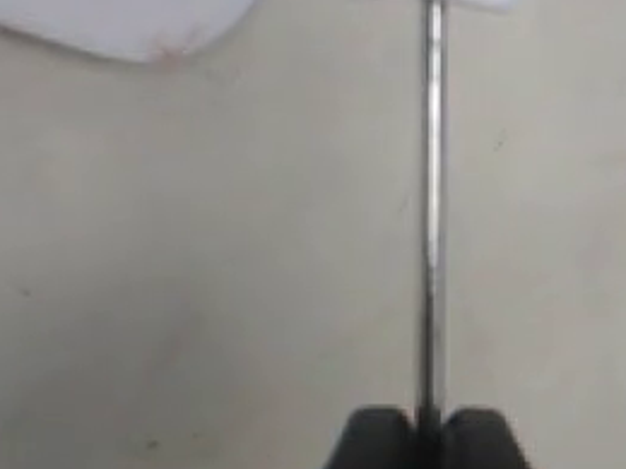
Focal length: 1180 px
Check the photo: how much farther is pixel (557,1) than pixel (376,448), in centimeters? Answer in a sentence.
The difference in camera distance, pixel (557,1) minus pixel (376,448), is 19.3 cm.
How far off is pixel (299,85) from pixel (376,448), in centimeters? Answer in a sentence.
Measured point to point, pixel (376,448) and pixel (299,85) are 13.5 cm apart.
Camera distance of pixel (85,275), in centimeters? Tell me briefly.
The distance from the camera to pixel (85,275) is 19.8 cm.
For this image, determine the depth of pixel (381,25). (in centimeters) Tell me briefly.
In camera coordinates, pixel (381,25) has a depth of 24.7 cm.
Could you estimate how far pixel (600,407) is from the camera, in centimeters? Tell me briefly.
The range from the camera to pixel (600,407) is 33.3 cm.
Give me the depth of pixel (299,85). (in centimeters) Answer in a sentence.
Seen from the camera, pixel (299,85) lies at a depth of 23.0 cm.
What is the distance between the camera and pixel (136,352), in centimeters? Answer in a sentence.
The distance from the camera to pixel (136,352) comes out to 20.7 cm.
In the actual world, pixel (136,352) is how far from pixel (85,275), in centimeters? Answer in a sentence.
Pixel (85,275) lies at a distance from pixel (136,352) of about 1.8 cm.
